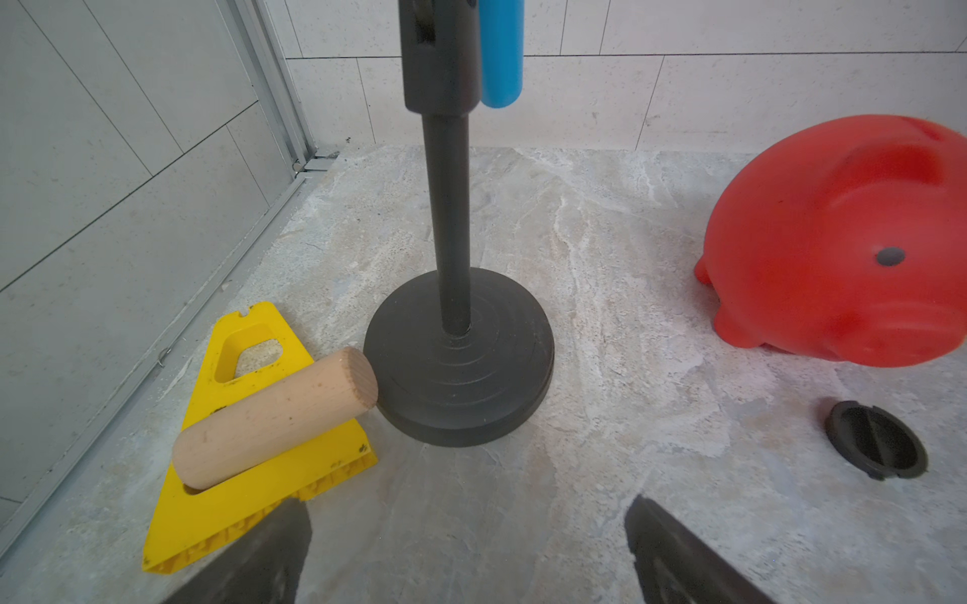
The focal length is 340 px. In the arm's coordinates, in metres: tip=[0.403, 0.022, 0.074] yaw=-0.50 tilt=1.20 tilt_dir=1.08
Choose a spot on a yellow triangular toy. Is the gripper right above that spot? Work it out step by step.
Yellow triangular toy: pixel (235, 507)
Spot straight below the gripper: (475, 551)
Error right in the image ≈ -0.101 m
Error up in the image ≈ 0.014 m
Image right, in the arm's axes = (cos(yaw), sin(yaw)) = (cos(-0.50), sin(-0.50)) = (0.878, -0.479)
Image up, in the arm's axes = (-sin(yaw), cos(yaw)) = (0.479, 0.878)
Move = error right × image right + error up × image up = -0.101 × (0.878, -0.479) + 0.014 × (0.479, 0.878) = (-0.082, 0.061) m
New position = tip + move = (0.403, 0.022) + (-0.082, 0.061) = (0.321, 0.083) m
Length of the move = √((-0.082)² + 0.061²) = 0.102 m
Lined up (within 0.02 m)? 0.102 ≥ 0.02, so no
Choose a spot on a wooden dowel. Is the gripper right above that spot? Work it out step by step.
Wooden dowel: pixel (278, 419)
Spot straight below the gripper: (475, 551)
Error right in the image ≈ -0.082 m
Error up in the image ≈ 0.040 m
Image right, in the arm's axes = (cos(yaw), sin(yaw)) = (cos(-0.50), sin(-0.50)) = (0.878, -0.479)
Image up, in the arm's axes = (-sin(yaw), cos(yaw)) = (0.479, 0.878)
Move = error right × image right + error up × image up = -0.082 × (0.878, -0.479) + 0.040 × (0.479, 0.878) = (-0.053, 0.074) m
New position = tip + move = (0.403, 0.022) + (-0.053, 0.074) = (0.350, 0.096) m
Length of the move = √((-0.053)² + 0.074²) = 0.091 m
Lined up (within 0.02 m)? 0.091 ≥ 0.02, so no
